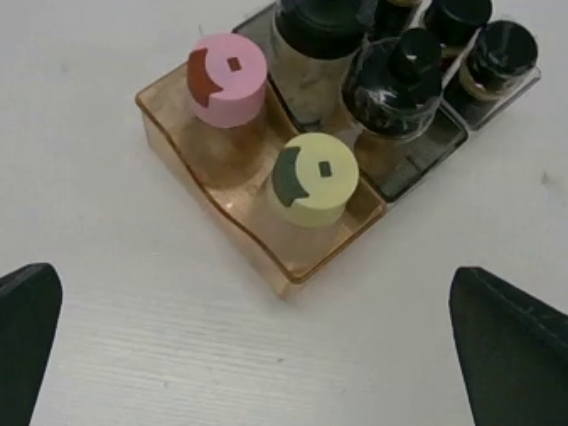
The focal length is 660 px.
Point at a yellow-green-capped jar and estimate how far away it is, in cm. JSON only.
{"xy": [316, 177], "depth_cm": 35.5}
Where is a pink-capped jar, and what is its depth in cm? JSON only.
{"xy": [226, 79], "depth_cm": 37.8}
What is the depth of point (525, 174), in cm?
50.6
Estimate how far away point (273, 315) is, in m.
0.442
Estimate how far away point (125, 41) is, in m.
0.510
